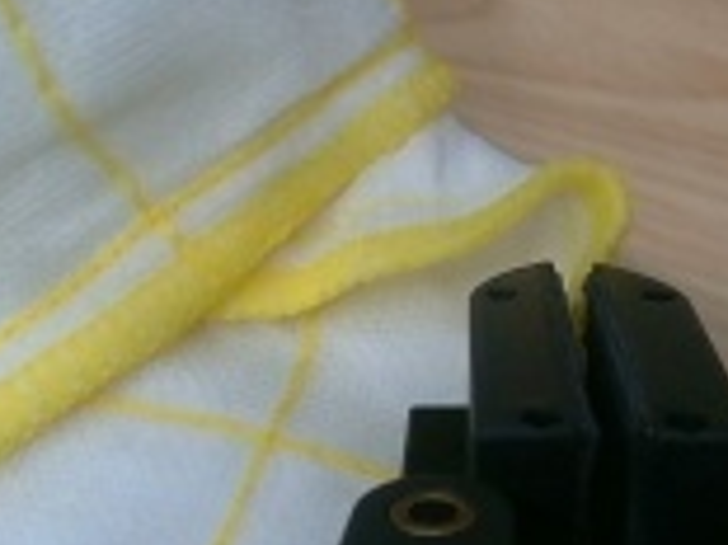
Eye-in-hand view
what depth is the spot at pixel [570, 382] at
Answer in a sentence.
That's 82 mm.

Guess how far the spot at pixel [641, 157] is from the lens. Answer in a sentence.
It's about 163 mm away.

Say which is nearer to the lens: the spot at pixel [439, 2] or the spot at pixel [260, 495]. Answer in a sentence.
The spot at pixel [260, 495] is nearer the lens.

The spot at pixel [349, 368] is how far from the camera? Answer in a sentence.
It's about 125 mm away.

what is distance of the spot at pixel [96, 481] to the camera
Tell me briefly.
116 mm or so.

